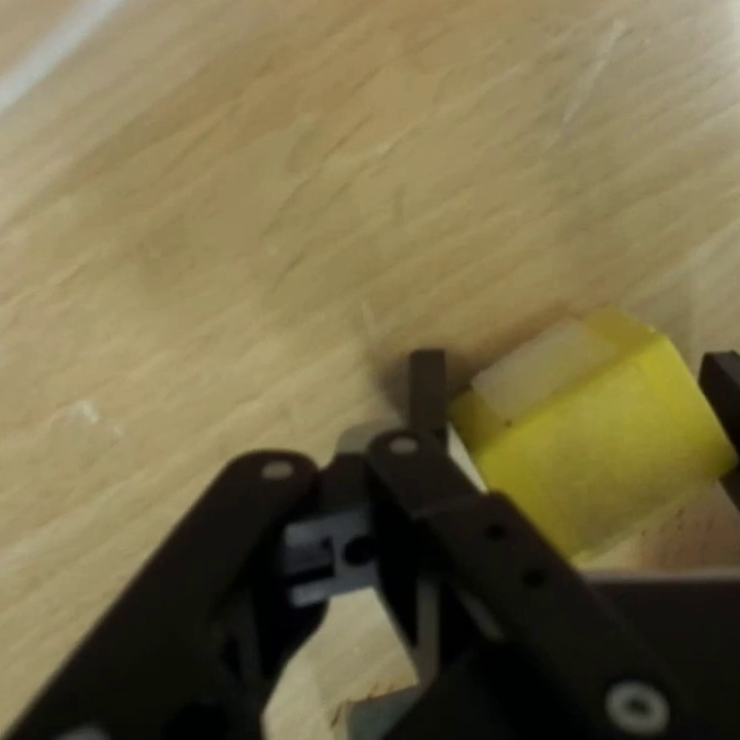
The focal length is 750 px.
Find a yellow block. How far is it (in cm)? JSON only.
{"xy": [611, 443], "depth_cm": 13.3}
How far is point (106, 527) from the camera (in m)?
0.154
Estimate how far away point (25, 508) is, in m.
0.149
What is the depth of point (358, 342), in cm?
15.2
